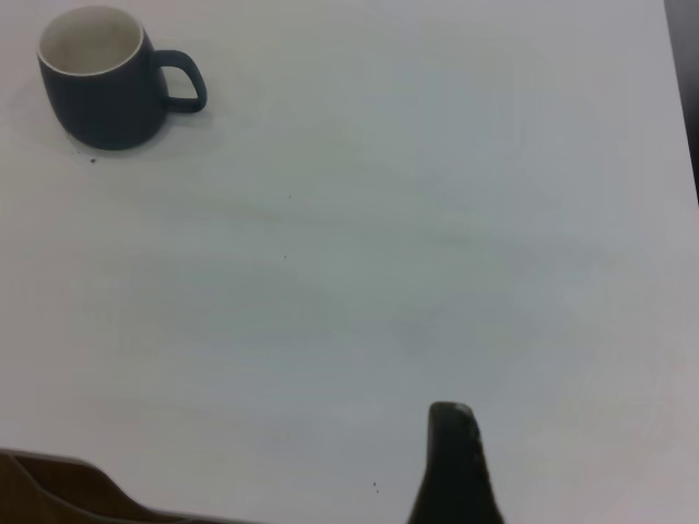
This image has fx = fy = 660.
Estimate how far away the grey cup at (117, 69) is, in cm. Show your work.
Real span ~ 9.9 cm
Edges: (52, 107), (154, 49)
Span in the image = sqrt((154 - 52)**2 + (107 - 49)**2) = 117 px
Depth = focal length * real span / span in the image = 660 * 9.9 / 117 = 55.8 cm
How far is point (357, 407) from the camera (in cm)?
47.7
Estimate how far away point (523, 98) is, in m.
0.618
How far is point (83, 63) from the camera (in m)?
0.537
